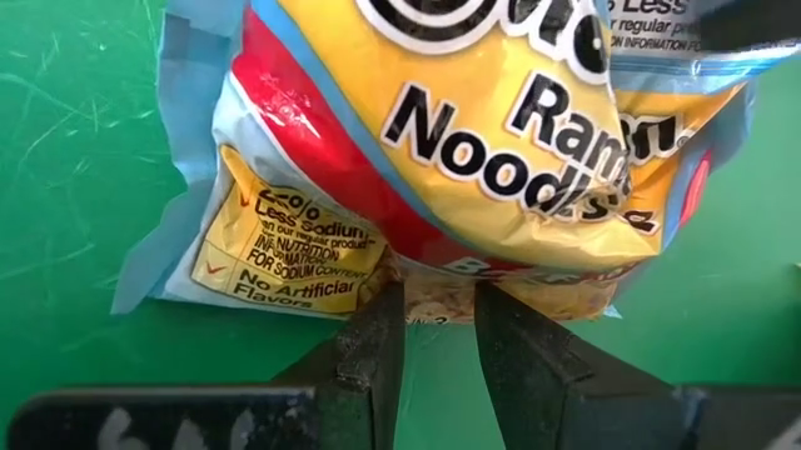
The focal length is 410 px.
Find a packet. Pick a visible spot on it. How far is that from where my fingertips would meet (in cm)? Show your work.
Where the fingertips would meet: at (441, 300), depth: about 11.0 cm
Packet: at (423, 156), depth: about 5.6 cm
Forward = object depth - fingertip depth = 5.6 - 11.0 = -5.4 cm
Right of the fingertips: about -0.7 cm
Down from the fingertips: about -2.9 cm
Distance = sqrt(forward^2 + right^2 + down^2) = sqrt((-5.4)^2 + (-0.7)^2 + (-2.9)^2) = 6.2 cm
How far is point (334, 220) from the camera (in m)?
0.083
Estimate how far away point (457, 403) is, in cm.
11.9
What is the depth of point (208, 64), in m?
0.093
